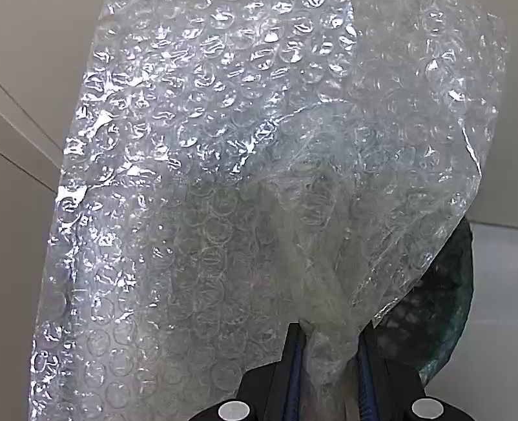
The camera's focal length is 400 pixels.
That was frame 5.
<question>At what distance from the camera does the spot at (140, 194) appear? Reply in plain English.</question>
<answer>5.4 inches or so.</answer>
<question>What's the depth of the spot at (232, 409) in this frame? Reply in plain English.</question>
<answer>2.9 inches.</answer>
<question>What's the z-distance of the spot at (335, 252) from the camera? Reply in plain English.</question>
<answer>Close to 4.7 inches.</answer>
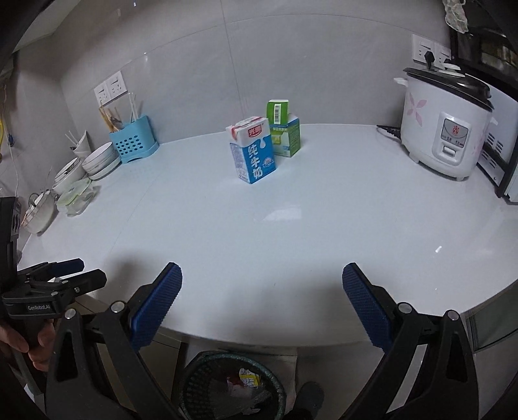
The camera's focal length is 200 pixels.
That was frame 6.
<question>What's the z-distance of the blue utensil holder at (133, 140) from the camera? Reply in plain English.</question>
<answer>Roughly 20.6 inches from the viewpoint.</answer>
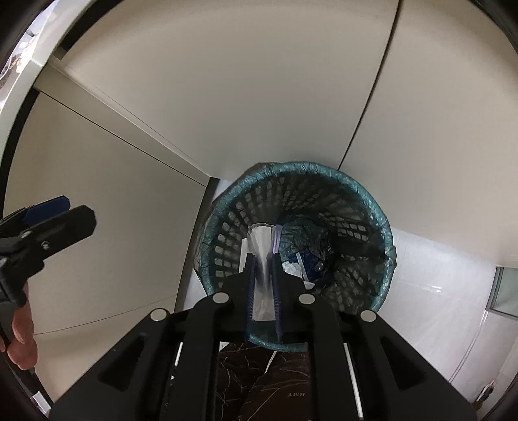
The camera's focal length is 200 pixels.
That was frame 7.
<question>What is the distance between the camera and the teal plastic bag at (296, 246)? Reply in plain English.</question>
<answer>Roughly 19.1 inches.</answer>
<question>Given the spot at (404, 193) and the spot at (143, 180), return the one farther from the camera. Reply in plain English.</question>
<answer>The spot at (143, 180) lies farther out.</answer>
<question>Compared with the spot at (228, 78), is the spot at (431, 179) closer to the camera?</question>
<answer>no</answer>
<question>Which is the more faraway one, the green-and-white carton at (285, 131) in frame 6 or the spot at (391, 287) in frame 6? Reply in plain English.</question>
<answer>It would be the green-and-white carton at (285, 131) in frame 6.</answer>
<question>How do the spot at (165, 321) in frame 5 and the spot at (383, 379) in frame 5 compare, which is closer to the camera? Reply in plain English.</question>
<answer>Pretty sure it's the spot at (383, 379) in frame 5.</answer>
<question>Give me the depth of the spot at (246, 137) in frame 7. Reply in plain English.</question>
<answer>It's 11.7 inches away.</answer>
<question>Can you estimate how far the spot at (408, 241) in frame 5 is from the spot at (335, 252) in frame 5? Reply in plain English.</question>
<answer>Estimated: 0.9 inches.</answer>
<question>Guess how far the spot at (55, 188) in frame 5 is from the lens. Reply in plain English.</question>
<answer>The depth is 27.2 inches.</answer>
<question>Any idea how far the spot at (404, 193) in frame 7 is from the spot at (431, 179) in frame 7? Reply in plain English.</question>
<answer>The distance is about 3.4 inches.</answer>
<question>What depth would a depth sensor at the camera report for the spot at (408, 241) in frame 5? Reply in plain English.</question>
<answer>Around 4.6 inches.</answer>
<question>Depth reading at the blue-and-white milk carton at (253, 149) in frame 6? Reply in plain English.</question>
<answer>Looks like 12.9 inches.</answer>
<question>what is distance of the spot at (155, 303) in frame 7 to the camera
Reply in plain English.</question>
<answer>I'd estimate 24.3 inches.</answer>
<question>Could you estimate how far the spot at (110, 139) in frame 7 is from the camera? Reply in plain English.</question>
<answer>The depth is 11.7 inches.</answer>
